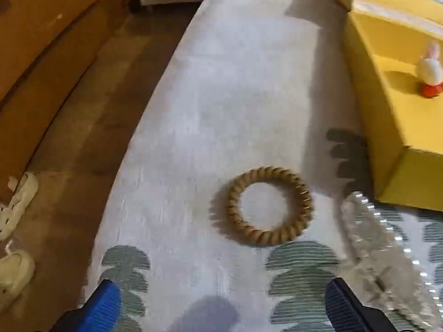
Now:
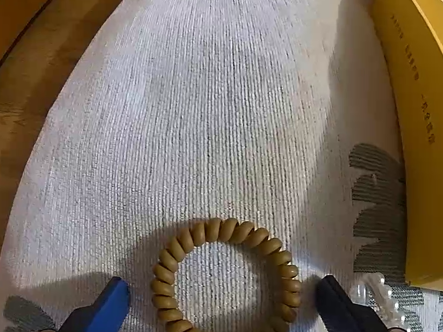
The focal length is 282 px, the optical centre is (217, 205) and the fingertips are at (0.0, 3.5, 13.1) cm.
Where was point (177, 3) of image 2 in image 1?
[205, 65]
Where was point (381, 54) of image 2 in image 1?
[347, 75]
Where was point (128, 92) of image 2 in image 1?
[187, 121]
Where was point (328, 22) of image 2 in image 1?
[307, 63]
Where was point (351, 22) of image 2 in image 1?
[323, 59]
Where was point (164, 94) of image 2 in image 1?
[209, 119]
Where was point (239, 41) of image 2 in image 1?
[249, 84]
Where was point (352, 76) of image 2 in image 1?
[324, 94]
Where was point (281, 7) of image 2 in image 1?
[275, 58]
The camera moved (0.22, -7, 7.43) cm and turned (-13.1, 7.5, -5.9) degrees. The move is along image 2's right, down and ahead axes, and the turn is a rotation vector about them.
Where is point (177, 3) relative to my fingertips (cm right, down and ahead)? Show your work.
Same point in image 1: (205, 65)
Lens distortion: too large to triangulate
Depth ≈ 16.3 cm
Right of the camera ≈ -2.9 cm
Down from the camera ≈ -14.5 cm
Offset = (right, down, depth) - fingertips = (-2.9, -14.5, 16.3) - (0.0, 3.5, 13.1) = (-2.9, -18.0, 3.2) cm
If I closed now, would that point be between the fingertips? no
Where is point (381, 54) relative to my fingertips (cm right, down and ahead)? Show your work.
Same point in image 1: (347, 75)
Lens distortion: too large to triangulate
Depth ≈ 15.3 cm
Right of the camera ≈ 11.5 cm
Down from the camera ≈ -10.6 cm
Offset = (right, down, depth) - fingertips = (11.5, -10.6, 15.3) - (0.0, 3.5, 13.1) = (11.5, -14.1, 2.2) cm
If I closed now, would that point be between the fingertips? no
